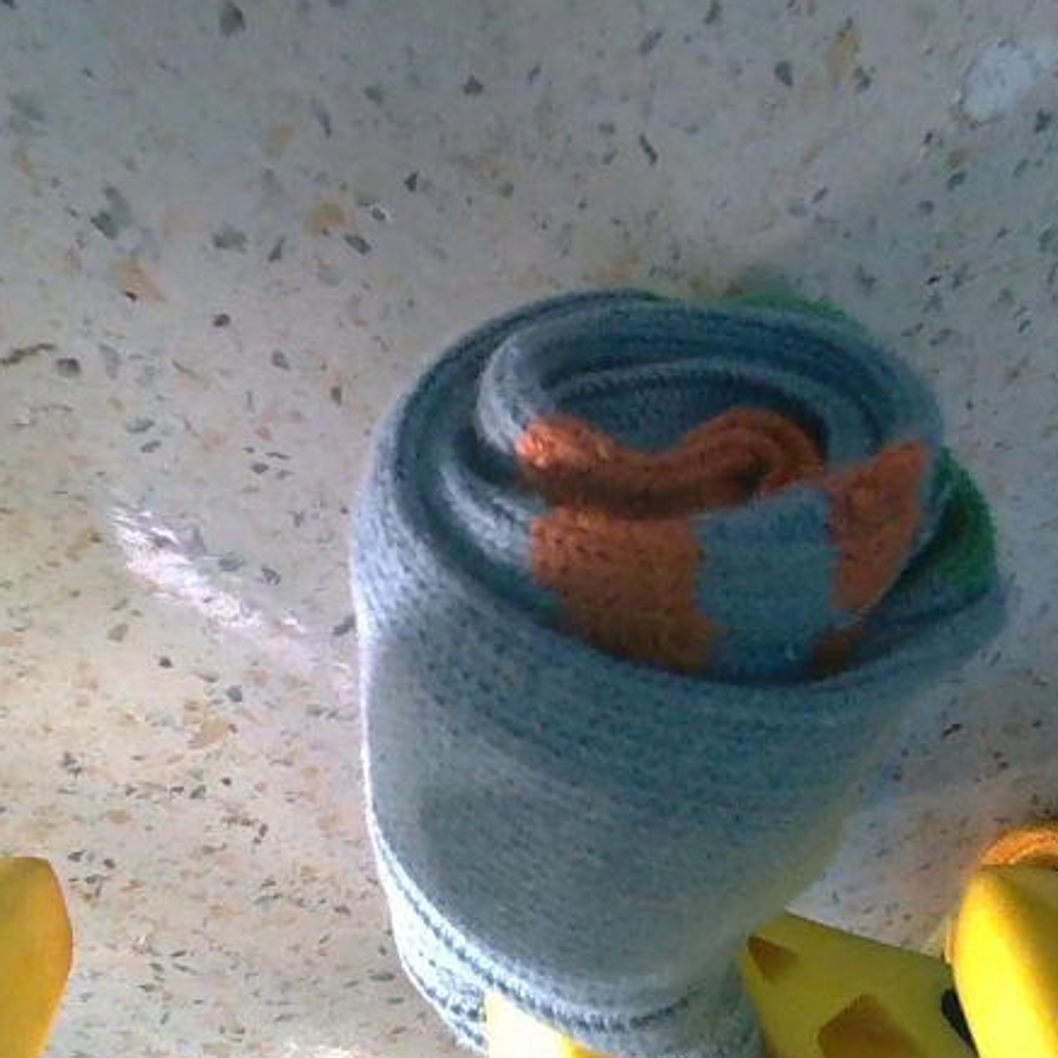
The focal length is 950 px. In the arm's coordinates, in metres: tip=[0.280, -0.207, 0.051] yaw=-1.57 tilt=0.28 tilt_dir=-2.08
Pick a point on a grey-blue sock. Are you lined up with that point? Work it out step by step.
Grey-blue sock: pixel (640, 788)
Where the gripper would land: (506, 914)
Offset right in the image ≈ 0.009 m
Offset up in the image ≈ 0.024 m
Image right, in the arm's axes = (cos(yaw), sin(yaw)) = (cos(-1.57), sin(-1.57)) = (0.001, -1.000)
Image up, in the arm's axes = (-sin(yaw), cos(yaw)) = (1.000, 0.001)
Move = offset right × image right + offset up × image up = 0.009 × (0.001, -1.000) + 0.024 × (1.000, 0.001) = (0.024, -0.009) m
Target = tip + move = (0.280, -0.207) + (0.024, -0.009) = (0.304, -0.216) m
Distance to move = √(0.024² + (-0.009)²) = 0.026 m
Lined up (within 0.02 m)? 0.026 ≥ 0.02, so no
